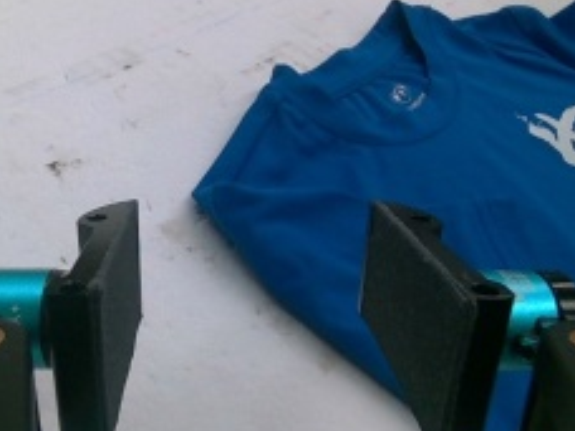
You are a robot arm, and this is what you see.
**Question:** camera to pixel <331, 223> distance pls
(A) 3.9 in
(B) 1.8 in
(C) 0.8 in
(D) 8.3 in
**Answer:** (D) 8.3 in

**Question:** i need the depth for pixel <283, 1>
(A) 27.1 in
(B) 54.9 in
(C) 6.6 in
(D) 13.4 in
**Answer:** (D) 13.4 in

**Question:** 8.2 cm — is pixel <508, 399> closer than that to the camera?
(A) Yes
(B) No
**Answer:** (B) No

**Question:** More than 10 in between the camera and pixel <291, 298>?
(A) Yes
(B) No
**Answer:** (B) No

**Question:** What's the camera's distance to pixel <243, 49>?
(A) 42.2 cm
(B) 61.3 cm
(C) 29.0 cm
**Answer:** (C) 29.0 cm

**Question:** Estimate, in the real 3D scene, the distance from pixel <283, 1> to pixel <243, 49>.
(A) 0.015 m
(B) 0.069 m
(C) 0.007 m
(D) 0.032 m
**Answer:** (B) 0.069 m

